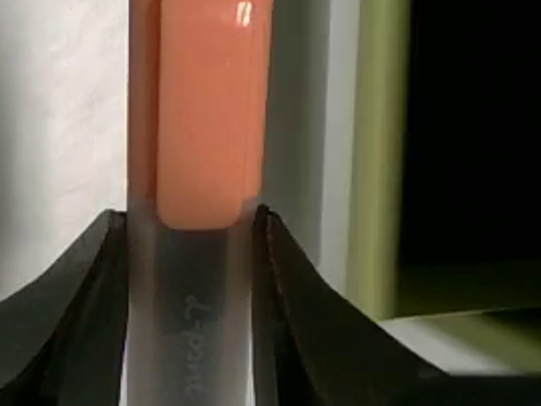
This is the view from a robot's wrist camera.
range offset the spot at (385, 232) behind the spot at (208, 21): 12 cm.
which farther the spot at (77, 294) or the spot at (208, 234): The spot at (208, 234).
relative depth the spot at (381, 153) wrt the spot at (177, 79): 11 cm.
